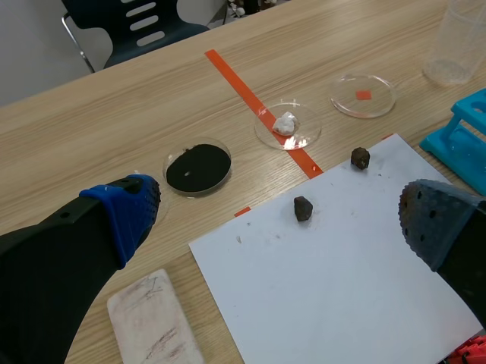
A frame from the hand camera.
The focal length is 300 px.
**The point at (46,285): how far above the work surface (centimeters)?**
24.0 centimetres.

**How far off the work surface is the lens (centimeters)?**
30.4 centimetres.

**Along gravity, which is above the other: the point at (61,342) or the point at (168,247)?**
The point at (61,342).

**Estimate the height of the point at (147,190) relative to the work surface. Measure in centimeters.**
21.8 centimetres.

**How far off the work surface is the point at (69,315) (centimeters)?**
22.8 centimetres.

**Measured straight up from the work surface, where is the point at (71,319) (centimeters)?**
22.7 centimetres.

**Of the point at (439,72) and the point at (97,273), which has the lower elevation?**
The point at (439,72).

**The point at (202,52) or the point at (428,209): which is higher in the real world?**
The point at (428,209).

